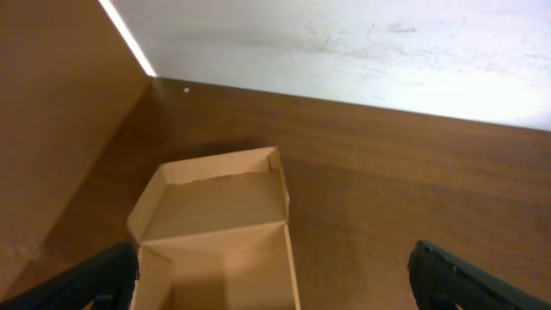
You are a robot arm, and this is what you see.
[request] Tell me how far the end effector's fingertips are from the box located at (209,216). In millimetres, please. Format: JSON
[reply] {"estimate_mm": 316}
